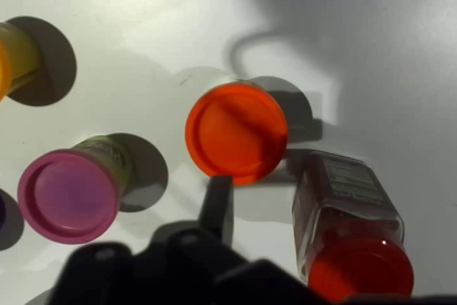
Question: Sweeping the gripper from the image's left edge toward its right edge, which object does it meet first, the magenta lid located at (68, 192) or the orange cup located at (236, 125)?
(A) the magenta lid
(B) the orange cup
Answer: (A)

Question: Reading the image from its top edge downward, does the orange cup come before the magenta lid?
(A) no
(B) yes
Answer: (B)

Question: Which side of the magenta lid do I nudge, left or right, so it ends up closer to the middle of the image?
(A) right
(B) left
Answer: (B)

